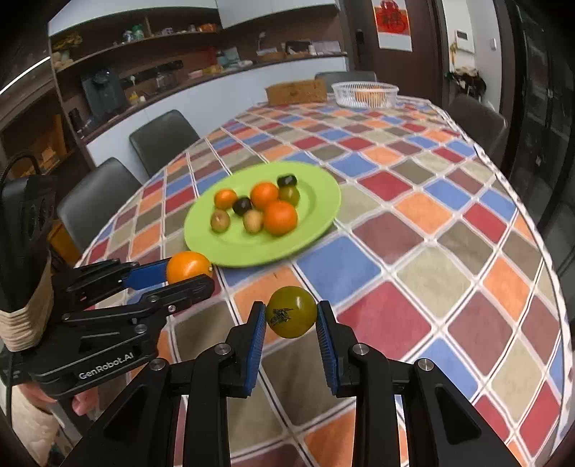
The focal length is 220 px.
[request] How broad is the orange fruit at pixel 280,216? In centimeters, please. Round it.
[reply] approximately 4cm
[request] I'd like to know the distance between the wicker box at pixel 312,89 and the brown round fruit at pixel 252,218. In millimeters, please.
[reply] approximately 794mm
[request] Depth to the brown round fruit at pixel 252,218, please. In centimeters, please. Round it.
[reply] approximately 26cm
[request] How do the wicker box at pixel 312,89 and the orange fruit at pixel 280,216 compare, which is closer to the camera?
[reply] the orange fruit
